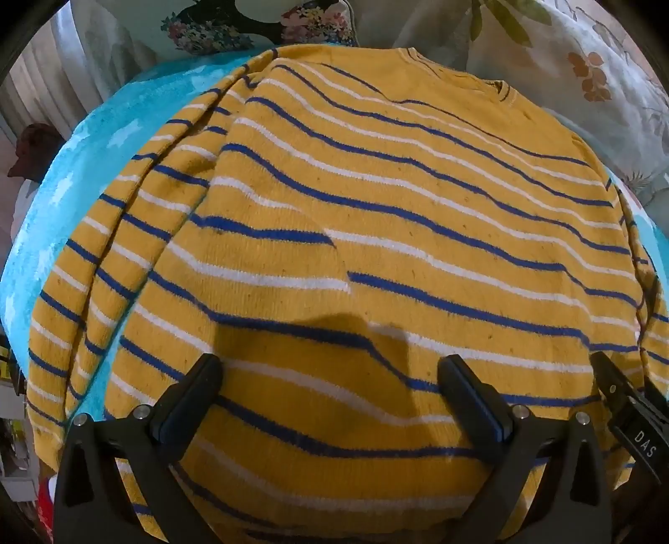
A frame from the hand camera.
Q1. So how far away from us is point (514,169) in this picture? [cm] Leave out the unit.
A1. 14.3

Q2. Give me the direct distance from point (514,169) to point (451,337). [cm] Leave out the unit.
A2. 14.2

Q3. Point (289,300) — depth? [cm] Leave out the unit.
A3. 10.0

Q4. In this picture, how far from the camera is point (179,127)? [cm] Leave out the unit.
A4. 14.2

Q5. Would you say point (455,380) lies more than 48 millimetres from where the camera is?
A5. Yes

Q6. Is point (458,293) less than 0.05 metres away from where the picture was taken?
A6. No

